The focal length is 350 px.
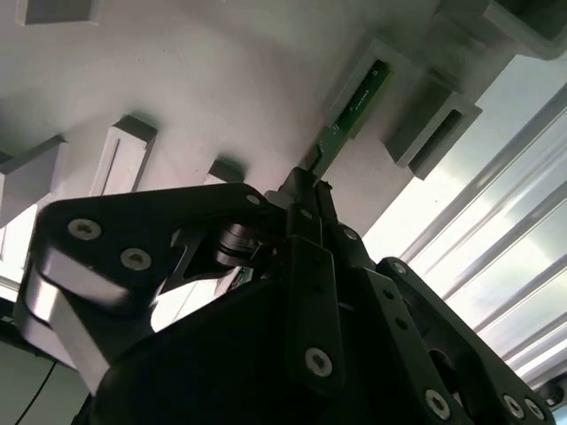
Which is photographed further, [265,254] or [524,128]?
[524,128]

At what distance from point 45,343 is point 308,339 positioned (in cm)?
6.0

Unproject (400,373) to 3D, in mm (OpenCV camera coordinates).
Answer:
(24, 33, 70)

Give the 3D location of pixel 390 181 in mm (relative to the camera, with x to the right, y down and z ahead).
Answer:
(54, -14, 177)

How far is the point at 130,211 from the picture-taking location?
86mm

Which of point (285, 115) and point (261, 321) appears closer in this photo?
point (261, 321)

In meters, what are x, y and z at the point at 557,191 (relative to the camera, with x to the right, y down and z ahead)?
(0.144, -0.009, 0.182)

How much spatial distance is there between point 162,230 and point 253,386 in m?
0.043

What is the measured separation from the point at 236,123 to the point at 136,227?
0.305 ft

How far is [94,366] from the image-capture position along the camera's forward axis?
0.065m

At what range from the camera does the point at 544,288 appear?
216 mm

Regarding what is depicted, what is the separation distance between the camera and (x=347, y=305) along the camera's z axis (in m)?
0.098

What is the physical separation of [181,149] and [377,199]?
103 mm

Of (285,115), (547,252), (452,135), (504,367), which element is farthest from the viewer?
(547,252)

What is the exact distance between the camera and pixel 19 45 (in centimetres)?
15.0

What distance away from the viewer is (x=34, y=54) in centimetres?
15.1

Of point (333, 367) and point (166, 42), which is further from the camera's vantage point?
point (166, 42)

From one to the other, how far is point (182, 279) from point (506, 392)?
88 millimetres

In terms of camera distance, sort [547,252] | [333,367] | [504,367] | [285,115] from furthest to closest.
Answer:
[547,252] > [285,115] > [504,367] > [333,367]

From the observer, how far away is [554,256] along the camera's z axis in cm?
20.3

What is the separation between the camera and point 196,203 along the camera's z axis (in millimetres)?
102

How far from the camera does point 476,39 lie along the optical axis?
0.141 meters

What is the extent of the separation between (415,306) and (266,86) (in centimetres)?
10.7
